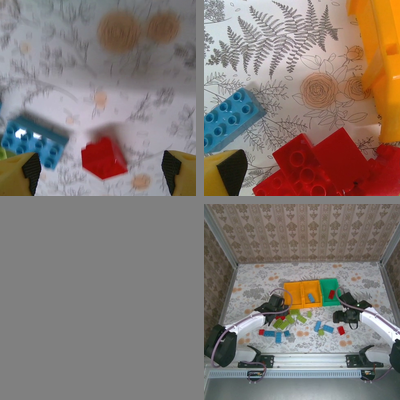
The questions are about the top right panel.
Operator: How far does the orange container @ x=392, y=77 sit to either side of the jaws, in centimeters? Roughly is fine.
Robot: 4 to the right
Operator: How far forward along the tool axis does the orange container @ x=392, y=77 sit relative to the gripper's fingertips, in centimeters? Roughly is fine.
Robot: 2
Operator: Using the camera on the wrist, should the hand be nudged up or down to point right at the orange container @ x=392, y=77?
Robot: up
